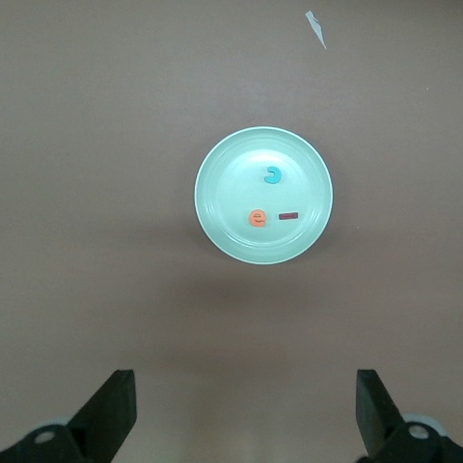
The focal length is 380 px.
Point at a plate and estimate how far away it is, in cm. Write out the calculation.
Position in the image: (262, 183)
Opposite edges: (195, 195), (332, 195)
Apparent span = 332 − 195 = 137 px
Physical span ≈ 19.6 cm
Depth = focal length × physical span / apparent span = 380 × 19.6 / 137 = 54.4 cm
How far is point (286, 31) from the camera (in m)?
0.514
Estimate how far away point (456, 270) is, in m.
0.603
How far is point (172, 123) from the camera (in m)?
0.532
